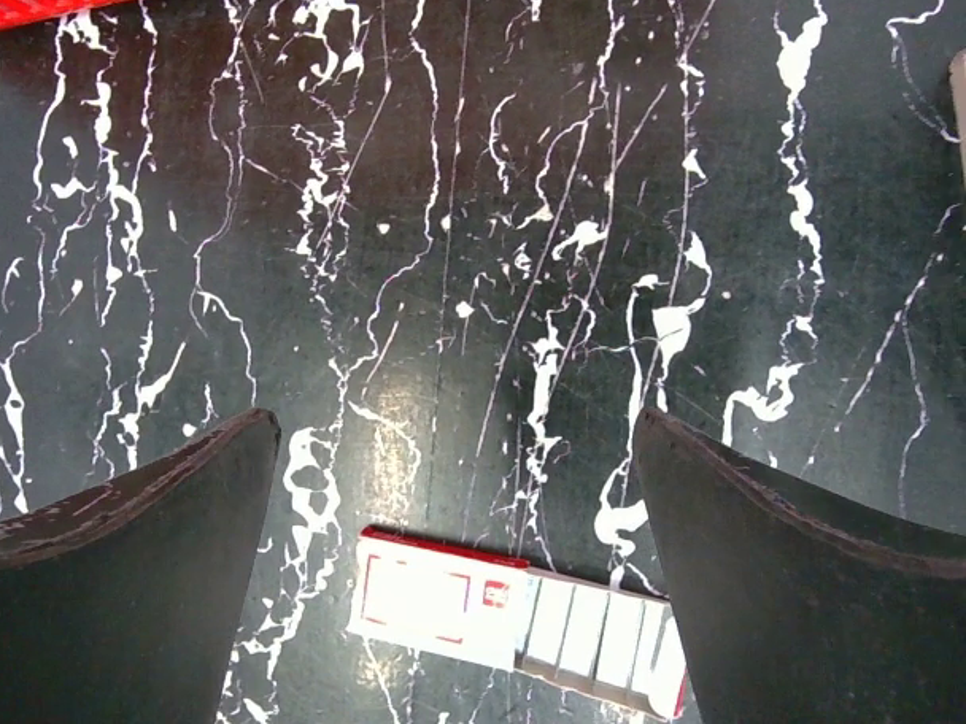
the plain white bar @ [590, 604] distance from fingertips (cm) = 12.1
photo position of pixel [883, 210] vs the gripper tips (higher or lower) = higher
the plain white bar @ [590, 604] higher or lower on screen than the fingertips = lower
